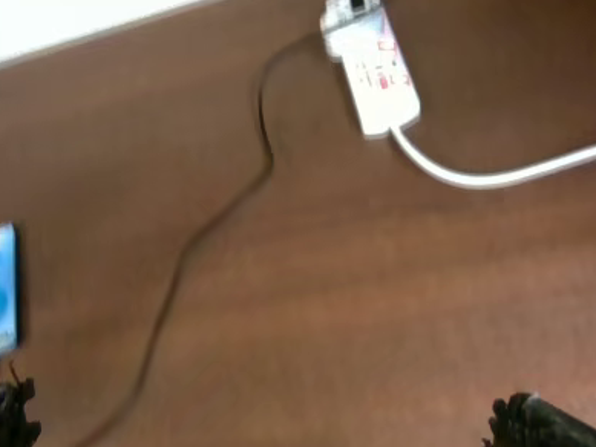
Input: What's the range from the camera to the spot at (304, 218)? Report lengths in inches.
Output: The spot at (304, 218) lies at roughly 20.7 inches from the camera.
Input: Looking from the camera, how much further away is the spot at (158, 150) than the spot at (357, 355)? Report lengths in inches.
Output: How much farther the spot at (158, 150) is than the spot at (357, 355) from the camera: 6.2 inches.
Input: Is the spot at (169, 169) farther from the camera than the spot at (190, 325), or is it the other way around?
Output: Comparing how far the spot at (169, 169) and the spot at (190, 325) are from the camera, the farther is the spot at (169, 169).
